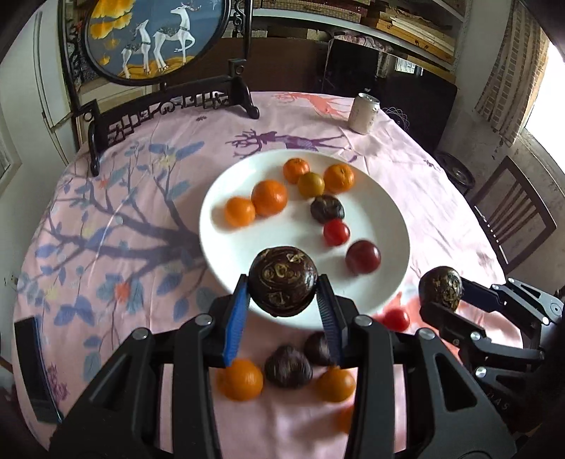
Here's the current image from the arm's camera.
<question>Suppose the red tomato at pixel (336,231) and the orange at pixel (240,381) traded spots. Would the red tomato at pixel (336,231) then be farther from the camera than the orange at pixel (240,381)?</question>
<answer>no</answer>
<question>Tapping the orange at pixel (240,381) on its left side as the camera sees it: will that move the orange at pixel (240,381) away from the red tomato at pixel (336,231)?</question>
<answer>no</answer>
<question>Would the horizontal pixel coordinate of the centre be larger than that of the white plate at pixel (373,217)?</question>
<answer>no</answer>
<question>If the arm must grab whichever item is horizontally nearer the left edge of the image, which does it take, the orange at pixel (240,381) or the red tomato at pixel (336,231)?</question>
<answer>the orange</answer>
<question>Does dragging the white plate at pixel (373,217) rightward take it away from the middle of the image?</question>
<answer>yes</answer>
